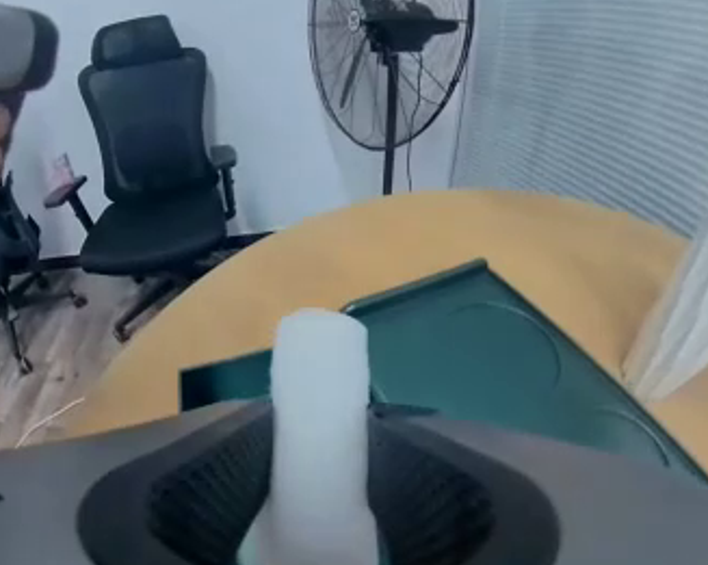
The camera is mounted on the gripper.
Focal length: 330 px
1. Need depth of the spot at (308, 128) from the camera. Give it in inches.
55 in, roughly.
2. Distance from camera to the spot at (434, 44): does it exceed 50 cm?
Yes
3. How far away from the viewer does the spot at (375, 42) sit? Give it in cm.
The camera is 85 cm from the spot at (375, 42).
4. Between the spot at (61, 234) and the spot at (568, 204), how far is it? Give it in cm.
Around 220 cm, point to point.
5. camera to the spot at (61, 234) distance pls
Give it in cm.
Maybe 139 cm.
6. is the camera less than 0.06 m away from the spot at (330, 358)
No
